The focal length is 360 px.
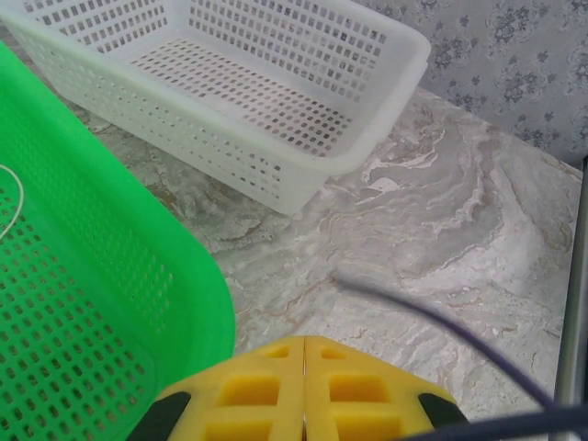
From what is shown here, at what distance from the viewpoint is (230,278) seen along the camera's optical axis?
28.1 centimetres

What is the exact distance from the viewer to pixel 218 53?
459 millimetres

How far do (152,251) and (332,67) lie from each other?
33.0 cm

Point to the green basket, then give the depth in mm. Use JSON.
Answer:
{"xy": [83, 276], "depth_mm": 252}

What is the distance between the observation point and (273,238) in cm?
31.1

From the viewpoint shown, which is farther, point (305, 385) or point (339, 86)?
point (339, 86)

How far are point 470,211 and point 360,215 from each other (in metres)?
0.13

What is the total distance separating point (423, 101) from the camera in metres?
0.50

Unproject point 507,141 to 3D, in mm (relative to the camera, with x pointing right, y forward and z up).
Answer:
(282, 482, 108)

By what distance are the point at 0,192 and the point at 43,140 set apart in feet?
0.32

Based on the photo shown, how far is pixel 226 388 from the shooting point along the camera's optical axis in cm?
6.8

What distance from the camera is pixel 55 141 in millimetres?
212

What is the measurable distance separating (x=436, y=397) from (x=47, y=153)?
10.32 inches

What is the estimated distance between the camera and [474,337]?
11.45 inches

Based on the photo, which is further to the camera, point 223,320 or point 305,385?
point 223,320

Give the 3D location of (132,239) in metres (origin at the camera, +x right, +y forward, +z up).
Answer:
(-0.090, 0.196, -0.010)

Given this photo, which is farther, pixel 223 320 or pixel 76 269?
pixel 76 269

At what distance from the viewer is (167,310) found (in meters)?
0.20
